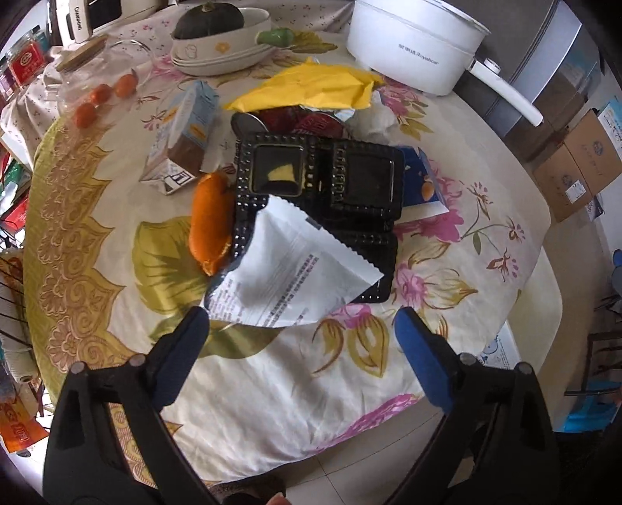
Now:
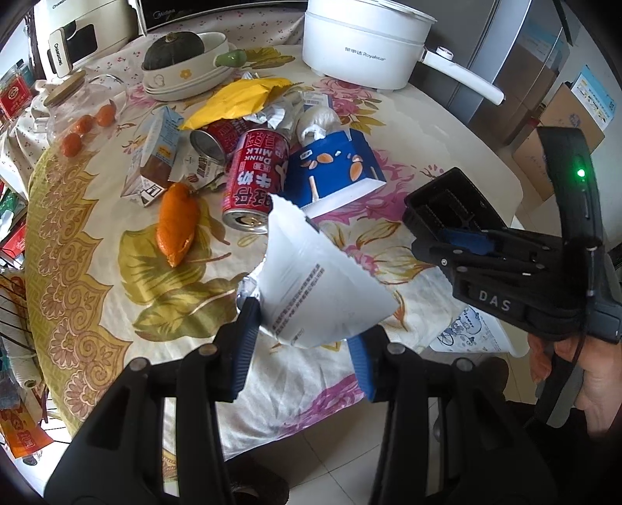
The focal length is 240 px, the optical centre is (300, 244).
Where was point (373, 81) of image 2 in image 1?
[421, 83]
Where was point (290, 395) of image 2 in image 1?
[328, 422]
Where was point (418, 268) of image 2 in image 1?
[463, 293]
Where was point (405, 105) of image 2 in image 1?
[449, 113]
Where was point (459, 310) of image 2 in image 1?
[492, 338]
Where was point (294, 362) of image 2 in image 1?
[336, 388]
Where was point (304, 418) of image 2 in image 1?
[336, 441]
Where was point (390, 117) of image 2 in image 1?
[436, 124]
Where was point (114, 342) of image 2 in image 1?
[125, 353]
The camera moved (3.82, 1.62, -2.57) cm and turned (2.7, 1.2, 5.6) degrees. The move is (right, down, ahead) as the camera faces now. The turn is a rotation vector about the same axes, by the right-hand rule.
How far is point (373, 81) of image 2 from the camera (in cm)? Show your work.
Match in image 1: (421, 83)
Lens distortion: too large to triangulate
Estimated depth ≈ 31.9 cm
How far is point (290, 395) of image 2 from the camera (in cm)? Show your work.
Match in image 1: (328, 422)
Lens distortion: too large to triangulate
Estimated depth ≈ 15.9 cm
